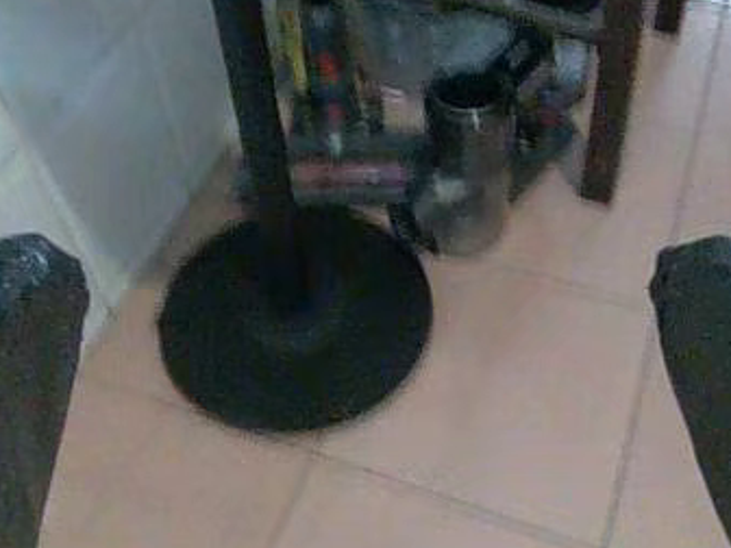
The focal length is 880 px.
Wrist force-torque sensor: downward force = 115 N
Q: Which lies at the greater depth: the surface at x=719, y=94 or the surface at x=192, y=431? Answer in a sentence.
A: Given the surface at x=719, y=94 and the surface at x=192, y=431, the farther one from the lens is the surface at x=719, y=94.
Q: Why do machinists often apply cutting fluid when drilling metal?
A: It cools and lubricates the drill bit, which reduces wear and helps it cut cleanly.
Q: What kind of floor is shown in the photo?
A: Pinkish-beige tiles
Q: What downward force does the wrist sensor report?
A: 115 N
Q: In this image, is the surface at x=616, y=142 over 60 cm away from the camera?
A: yes
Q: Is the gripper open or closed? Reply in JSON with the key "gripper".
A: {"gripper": "open"}
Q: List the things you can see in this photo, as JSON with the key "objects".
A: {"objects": ["black pole with a round base", "shiny metallic cylindrical container", "dark wooden furniture legs", "blurry clutter", "tiled floor", "pale wall", "two dark gripper fingers"]}
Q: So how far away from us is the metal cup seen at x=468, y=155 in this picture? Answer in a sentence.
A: Seen from the camera, the metal cup seen at x=468, y=155 lies at a depth of 88.3 cm.
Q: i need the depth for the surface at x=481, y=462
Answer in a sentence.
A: Relative to the camera, the surface at x=481, y=462 sits at a depth of 84.6 cm.
